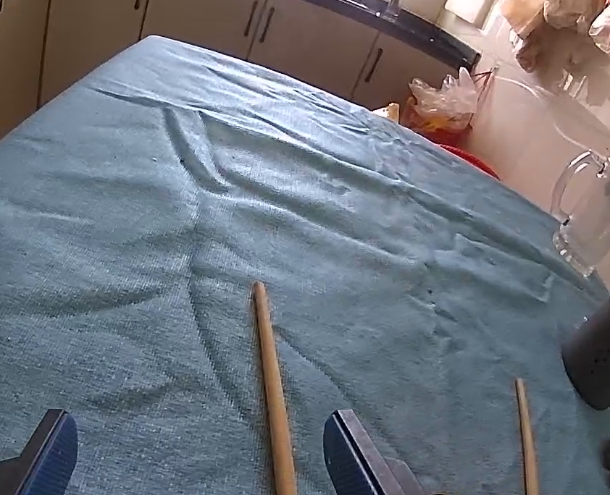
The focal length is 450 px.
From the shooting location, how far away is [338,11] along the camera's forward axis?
1289mm

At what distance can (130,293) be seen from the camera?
18.9cm

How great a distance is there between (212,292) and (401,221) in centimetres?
20.1

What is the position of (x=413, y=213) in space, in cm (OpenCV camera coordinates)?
(9.6, -3.1, 38.5)

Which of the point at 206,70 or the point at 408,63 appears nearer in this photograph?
the point at 206,70

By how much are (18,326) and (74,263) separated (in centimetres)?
4.6

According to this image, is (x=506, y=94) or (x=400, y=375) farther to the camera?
(x=506, y=94)

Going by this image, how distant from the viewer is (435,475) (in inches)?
7.44

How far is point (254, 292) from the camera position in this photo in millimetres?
222

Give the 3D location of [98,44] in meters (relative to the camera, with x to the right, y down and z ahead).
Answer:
(-0.664, -0.731, 1.311)

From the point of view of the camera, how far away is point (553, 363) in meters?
0.32

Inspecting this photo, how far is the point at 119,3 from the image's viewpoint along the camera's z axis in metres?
1.23

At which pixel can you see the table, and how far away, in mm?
(61, 224), 201 mm

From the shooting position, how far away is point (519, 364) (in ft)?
0.97

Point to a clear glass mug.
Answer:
[594,213]

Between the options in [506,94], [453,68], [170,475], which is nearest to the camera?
[170,475]

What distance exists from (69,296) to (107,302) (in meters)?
0.02

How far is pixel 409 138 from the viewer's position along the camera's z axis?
0.55 m

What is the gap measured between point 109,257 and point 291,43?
133.4 cm
